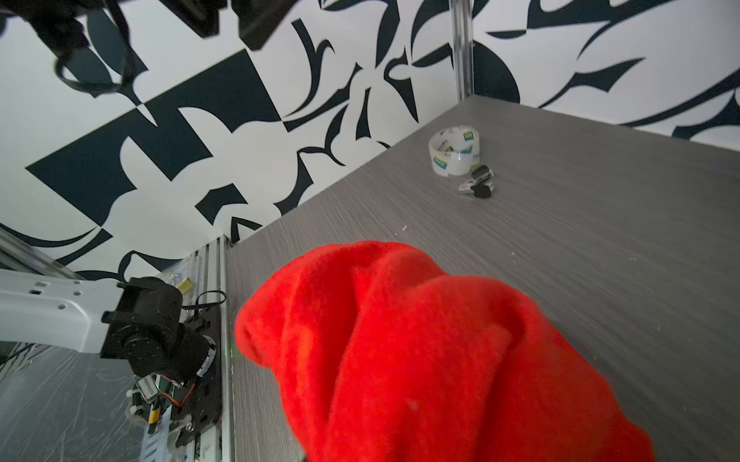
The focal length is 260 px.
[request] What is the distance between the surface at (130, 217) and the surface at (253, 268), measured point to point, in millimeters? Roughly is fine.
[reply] 292
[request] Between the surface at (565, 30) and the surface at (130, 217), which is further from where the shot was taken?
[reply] surface at (130, 217)
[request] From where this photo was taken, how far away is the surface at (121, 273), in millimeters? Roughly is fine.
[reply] 605
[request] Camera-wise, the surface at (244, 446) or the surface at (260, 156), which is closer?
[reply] surface at (244, 446)
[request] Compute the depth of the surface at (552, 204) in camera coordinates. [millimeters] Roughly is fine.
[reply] 368
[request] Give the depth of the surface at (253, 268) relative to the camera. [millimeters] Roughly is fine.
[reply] 521
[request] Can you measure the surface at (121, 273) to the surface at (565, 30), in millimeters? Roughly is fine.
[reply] 1019
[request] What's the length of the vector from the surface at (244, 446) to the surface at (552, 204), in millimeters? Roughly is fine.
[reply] 497
